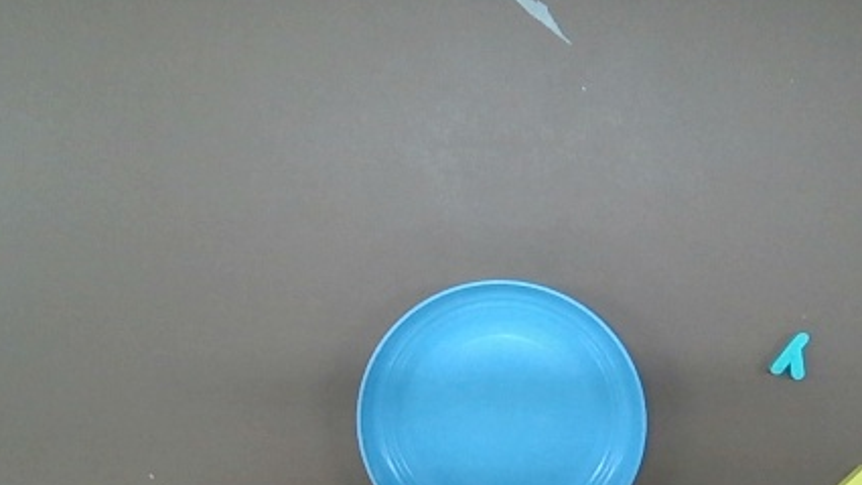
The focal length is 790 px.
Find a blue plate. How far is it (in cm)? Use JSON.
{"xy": [501, 392], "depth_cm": 55.3}
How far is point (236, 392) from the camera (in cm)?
56.8
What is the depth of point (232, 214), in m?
0.548
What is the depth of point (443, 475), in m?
0.564
